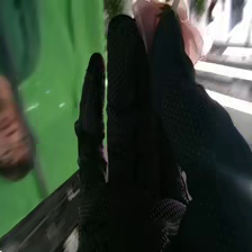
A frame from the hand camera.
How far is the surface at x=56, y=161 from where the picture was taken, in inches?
48.5in
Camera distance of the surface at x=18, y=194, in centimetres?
92.4cm
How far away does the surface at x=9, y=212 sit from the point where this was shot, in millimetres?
893mm
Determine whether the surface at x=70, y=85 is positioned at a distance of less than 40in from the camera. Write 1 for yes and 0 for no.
0
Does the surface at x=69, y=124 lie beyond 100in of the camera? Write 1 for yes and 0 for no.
0
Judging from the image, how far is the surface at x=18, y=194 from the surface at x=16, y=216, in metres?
0.094m
